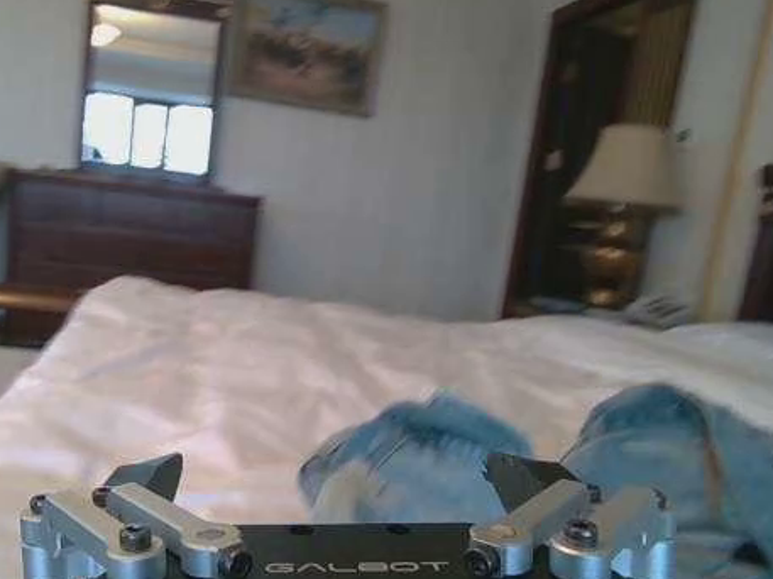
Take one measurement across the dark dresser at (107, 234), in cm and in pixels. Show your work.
True size ≈ 110.6 cm
Edges: (8, 222), (252, 252)
Size in pixels = √((252 − 8)² + (252 − 222)²) = 246 px
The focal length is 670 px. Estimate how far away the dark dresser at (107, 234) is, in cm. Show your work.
Depth = focal length × true size ÷ size in pixels = 670 × 110.6 ÷ 246 = 301.2 cm
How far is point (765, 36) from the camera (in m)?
2.30
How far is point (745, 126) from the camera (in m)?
2.36
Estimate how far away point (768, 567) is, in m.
0.52
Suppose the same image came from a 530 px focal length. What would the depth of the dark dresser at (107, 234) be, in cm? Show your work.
Depth = focal length × true size ÷ size in pixels = 530 × 110.6 ÷ 246 = 238.3 cm
